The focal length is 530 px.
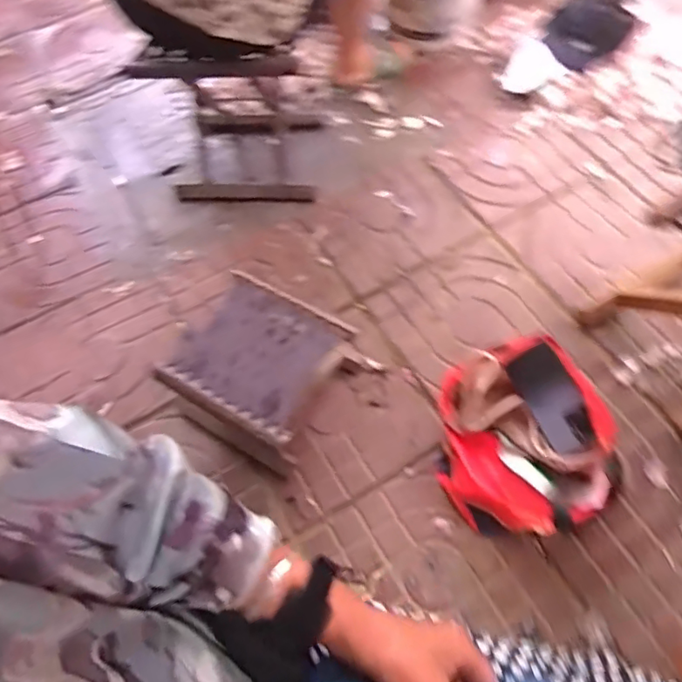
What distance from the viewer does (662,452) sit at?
2.830 ft

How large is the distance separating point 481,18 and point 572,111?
0.40 metres

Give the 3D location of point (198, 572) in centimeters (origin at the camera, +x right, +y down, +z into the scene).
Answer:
(-9.8, 15.9, 36.4)

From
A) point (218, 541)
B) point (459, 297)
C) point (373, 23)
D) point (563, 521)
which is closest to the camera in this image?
point (218, 541)

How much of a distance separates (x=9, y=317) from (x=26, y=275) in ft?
0.33

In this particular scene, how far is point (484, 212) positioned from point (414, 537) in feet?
2.24

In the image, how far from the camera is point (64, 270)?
1112 mm

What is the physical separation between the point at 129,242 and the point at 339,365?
0.55 meters

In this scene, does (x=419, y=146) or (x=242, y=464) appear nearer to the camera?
(x=242, y=464)

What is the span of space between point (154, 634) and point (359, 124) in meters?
1.19

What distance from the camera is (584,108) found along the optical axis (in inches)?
48.11

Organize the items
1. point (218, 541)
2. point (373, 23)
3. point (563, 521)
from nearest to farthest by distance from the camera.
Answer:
point (218, 541) → point (563, 521) → point (373, 23)

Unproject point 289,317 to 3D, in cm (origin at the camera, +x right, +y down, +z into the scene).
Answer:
(-8.3, -3.8, 86.3)

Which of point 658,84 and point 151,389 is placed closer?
point 151,389

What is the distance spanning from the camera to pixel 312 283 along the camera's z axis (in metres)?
1.06

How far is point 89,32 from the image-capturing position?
1508 mm

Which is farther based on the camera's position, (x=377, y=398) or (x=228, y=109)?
(x=228, y=109)

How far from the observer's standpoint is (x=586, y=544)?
2.809 feet

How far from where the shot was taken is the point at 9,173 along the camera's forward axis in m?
1.25

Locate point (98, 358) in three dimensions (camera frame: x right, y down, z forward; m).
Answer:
(-0.463, 0.032, 1.008)

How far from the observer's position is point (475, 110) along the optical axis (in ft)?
4.17

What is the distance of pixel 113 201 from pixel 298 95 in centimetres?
52.3

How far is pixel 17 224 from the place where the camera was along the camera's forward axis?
1.17 metres
